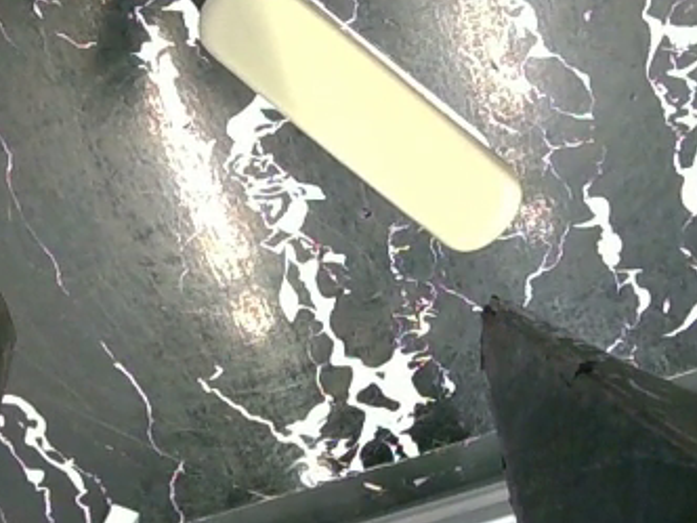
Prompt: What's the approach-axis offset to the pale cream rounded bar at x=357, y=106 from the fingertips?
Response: Roughly 84mm ahead of the tips.

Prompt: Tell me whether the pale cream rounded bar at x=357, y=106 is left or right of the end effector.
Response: Right for the pale cream rounded bar at x=357, y=106.

